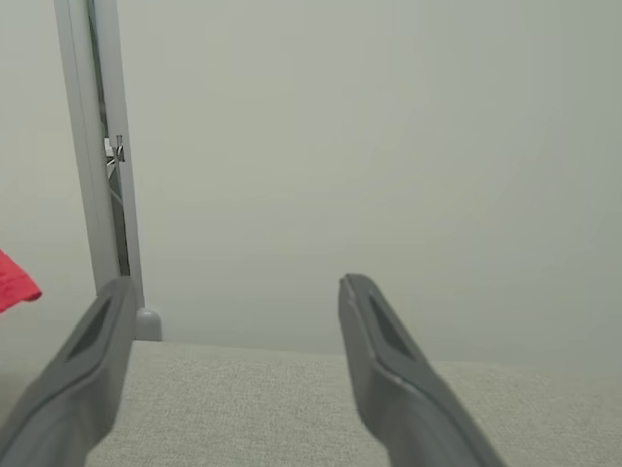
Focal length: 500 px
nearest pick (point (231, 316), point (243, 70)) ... point (243, 70)
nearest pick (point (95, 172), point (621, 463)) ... point (621, 463)
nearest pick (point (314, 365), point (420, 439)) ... point (420, 439)
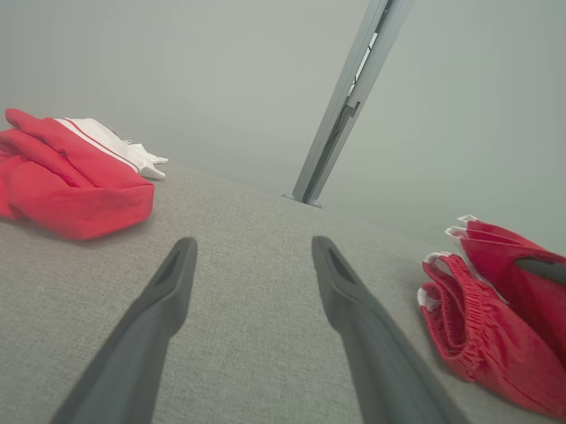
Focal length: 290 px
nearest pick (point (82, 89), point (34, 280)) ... point (34, 280)
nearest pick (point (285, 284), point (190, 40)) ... point (285, 284)
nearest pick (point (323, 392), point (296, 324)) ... point (323, 392)
